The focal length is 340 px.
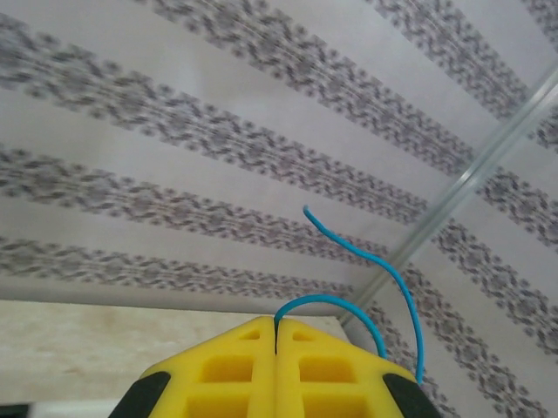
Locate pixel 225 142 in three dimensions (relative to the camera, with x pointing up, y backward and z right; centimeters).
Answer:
(9.6, -47.6, -6.6)

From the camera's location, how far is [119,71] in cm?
37.4

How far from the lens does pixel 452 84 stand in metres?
0.559

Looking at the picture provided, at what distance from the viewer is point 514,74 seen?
59.4 centimetres

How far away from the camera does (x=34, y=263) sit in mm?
480

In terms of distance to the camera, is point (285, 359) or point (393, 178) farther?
point (393, 178)

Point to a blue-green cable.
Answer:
(386, 264)

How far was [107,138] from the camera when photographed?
0.413m

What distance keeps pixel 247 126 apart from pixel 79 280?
0.351 m

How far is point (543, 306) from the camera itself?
570 millimetres

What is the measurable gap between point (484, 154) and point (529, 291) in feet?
0.891

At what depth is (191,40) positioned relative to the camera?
38.1 cm

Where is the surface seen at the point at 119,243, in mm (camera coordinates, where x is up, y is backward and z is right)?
(-47, -514, -230)

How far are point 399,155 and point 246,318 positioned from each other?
0.441 m

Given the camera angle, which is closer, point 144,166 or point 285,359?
point 285,359

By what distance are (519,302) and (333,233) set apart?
1.134ft

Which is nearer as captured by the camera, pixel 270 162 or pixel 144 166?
pixel 144 166

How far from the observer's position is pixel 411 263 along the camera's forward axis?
2.552ft
